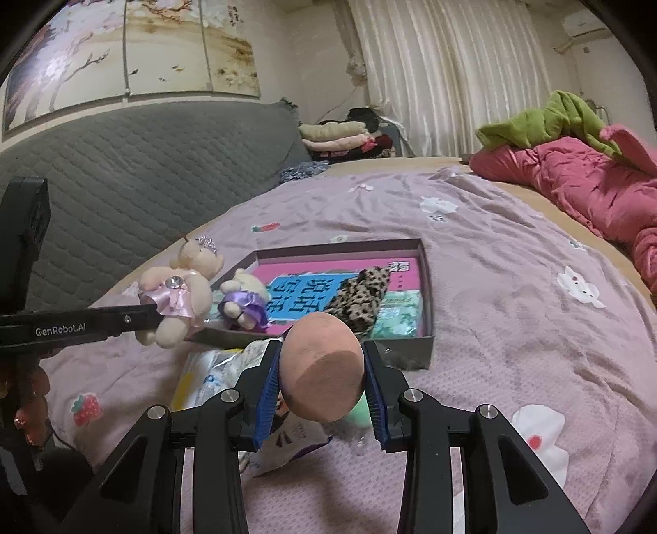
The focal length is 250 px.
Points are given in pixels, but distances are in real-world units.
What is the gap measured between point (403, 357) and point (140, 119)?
1.035m

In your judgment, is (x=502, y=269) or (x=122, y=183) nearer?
(x=502, y=269)

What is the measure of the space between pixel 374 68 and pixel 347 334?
298.0 centimetres

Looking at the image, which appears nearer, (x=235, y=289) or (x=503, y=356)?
(x=503, y=356)

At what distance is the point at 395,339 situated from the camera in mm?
195

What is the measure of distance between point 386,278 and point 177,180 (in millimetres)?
871

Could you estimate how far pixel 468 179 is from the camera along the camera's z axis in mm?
622

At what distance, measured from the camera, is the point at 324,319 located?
0.112 metres

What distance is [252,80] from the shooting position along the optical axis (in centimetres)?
143.3

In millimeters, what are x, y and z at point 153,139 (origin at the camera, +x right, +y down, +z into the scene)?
(-610, -505, 648)

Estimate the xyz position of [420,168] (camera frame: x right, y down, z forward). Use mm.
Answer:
(456, -535, 1059)

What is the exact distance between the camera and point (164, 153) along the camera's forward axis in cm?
70.3

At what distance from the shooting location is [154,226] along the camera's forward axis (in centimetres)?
68.1

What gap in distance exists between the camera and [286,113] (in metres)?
1.564

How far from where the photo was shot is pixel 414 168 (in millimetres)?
1096

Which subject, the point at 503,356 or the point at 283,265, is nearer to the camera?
the point at 503,356

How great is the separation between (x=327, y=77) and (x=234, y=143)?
2016 mm
